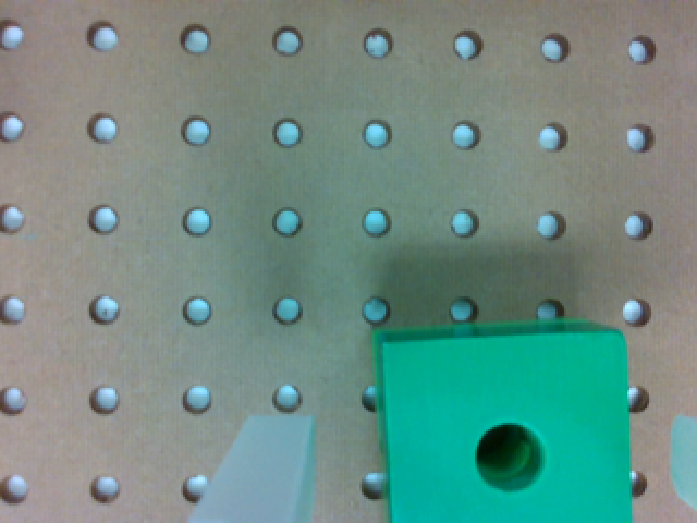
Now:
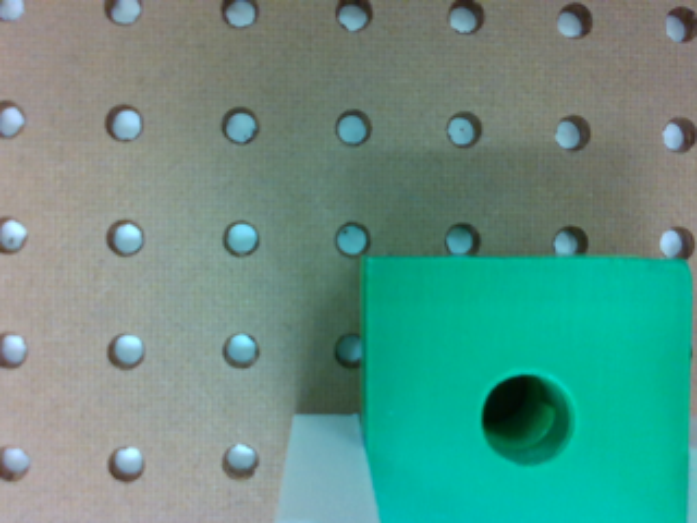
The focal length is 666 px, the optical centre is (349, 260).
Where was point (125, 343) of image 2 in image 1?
[195, 393]
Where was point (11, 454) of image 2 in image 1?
[104, 481]
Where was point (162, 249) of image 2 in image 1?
[225, 319]
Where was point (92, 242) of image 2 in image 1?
[171, 315]
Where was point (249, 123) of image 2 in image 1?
[294, 218]
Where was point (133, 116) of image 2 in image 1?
[204, 215]
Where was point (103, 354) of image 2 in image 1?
[179, 402]
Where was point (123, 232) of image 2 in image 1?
[194, 305]
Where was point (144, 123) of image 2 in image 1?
[212, 221]
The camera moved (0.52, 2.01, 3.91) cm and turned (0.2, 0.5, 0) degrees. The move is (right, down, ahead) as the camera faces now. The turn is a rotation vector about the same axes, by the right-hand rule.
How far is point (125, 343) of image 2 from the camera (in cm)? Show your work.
In image 1: (195, 393)
Lens distortion: small
With the camera's turn undone = (195, 393) rotated by (-0.2, -0.5, 0) degrees = (189, 396)
Parallax in x = 189 - 125 = 64 px
Pixels from centre = 189 - 349 = -160 px
Depth = (focal length · move right - pixels from centre · move ahead) / parallax = (666 · 0.52 - (-160) · 3.91) / 64 = (346.32 - (-625.6)) / 64 = 971.92 / 64 = 15.2 cm
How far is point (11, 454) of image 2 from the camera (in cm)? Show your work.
In image 1: (104, 481)
Lens distortion: small
With the camera's turn undone = (104, 481) rotated by (-0.2, -0.5, 0) degrees = (97, 484)
Parallax in x = 97 - 11 = 86 px
Pixels from centre = 97 - 349 = -252 px
Depth = (focal length · move right - pixels from centre · move ahead) / parallax = (666 · 0.52 - (-252) · 3.91) / 86 = (346.32 - (-985.32)) / 86 = 1331.64 / 86 = 15.5 cm
